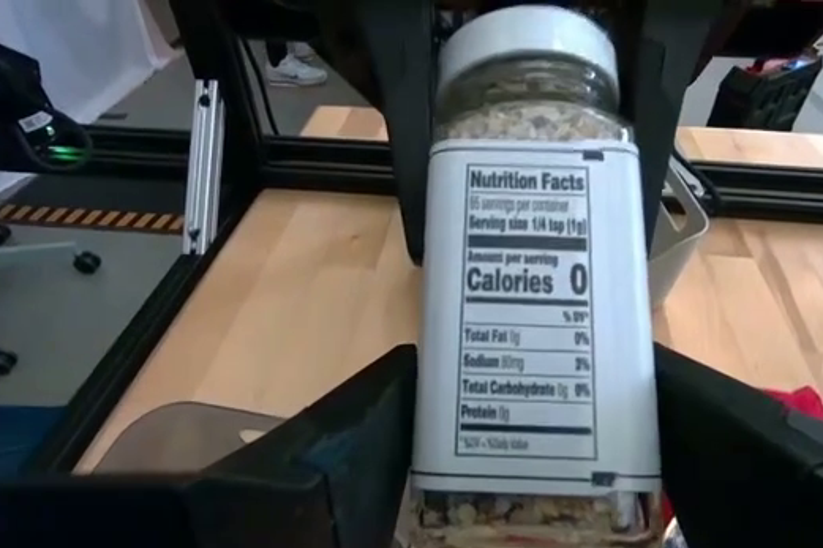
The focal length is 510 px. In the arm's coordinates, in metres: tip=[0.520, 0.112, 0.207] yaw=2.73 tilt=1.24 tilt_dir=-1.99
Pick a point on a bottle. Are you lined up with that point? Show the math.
Bottle: at (537, 466)
Where the gripper would land, going straight down: (521, 371)
Offset right in the image ≈ 0.000 m
Offset up in the image ≈ -0.027 m
Image right, in the arm's axes = (cos(yaw), sin(yaw)) = (cos(2.73), sin(2.73)) = (-0.916, 0.400)
Image up, in the arm's axes = (-sin(yaw), cos(yaw)) = (-0.400, -0.916)
Move = offset right · image right + offset up · image up = 0.000 · (-0.916, 0.400) + (-0.027) · (-0.400, -0.916) = (0.011, 0.025) m
Target = tip + move = (0.520, 0.112) + (0.011, 0.025) = (0.531, 0.137) m
Length of the move = √(0.011² + 0.025²) = 0.027 m
Lined up (within 0.02 m)? 0.027 ≥ 0.02, so no
